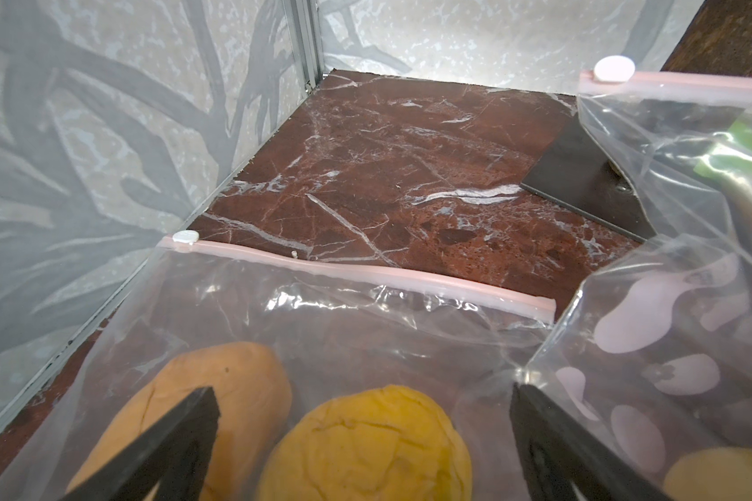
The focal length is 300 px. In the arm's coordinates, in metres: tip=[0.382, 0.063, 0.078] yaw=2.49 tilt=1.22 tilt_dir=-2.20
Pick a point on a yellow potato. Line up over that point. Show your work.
Yellow potato: pixel (368, 443)
Where the gripper would land: (367, 419)
Gap right in the image ≈ 0.000 m
Gap up in the image ≈ -0.007 m
Image right, in the arm's axes = (cos(yaw), sin(yaw)) = (cos(2.49), sin(2.49)) = (-0.795, 0.606)
Image up, in the arm's axes = (-sin(yaw), cos(yaw)) = (-0.606, -0.795)
Move = gap right × image right + gap up × image up = 0.000 × (-0.795, 0.606) + (-0.007) × (-0.606, -0.795) = (0.004, 0.006) m
Target = tip + move = (0.382, 0.063) + (0.004, 0.006) = (0.386, 0.069) m
Distance to move = √(0.004² + 0.006²) = 0.007 m
Already lined up (within 0.02 m)? 0.007 < 0.02, so yes
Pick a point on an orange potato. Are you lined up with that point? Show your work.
Orange potato: pixel (225, 383)
Where the gripper would land: (367, 419)
Gap right in the image ≈ -0.056 m
Gap up in the image ≈ 0.011 m
Image right, in the arm's axes = (cos(yaw), sin(yaw)) = (cos(2.49), sin(2.49)) = (-0.795, 0.606)
Image up, in the arm's axes = (-sin(yaw), cos(yaw)) = (-0.606, -0.795)
Move = gap right × image right + gap up × image up = -0.056 × (-0.795, 0.606) + 0.011 × (-0.606, -0.795) = (0.038, -0.043) m
Target = tip + move = (0.382, 0.063) + (0.038, -0.043) = (0.420, 0.020) m
Distance to move = √(0.038² + (-0.043)²) = 0.057 m
Lined up (within 0.02 m)? 0.057 ≥ 0.02, so no
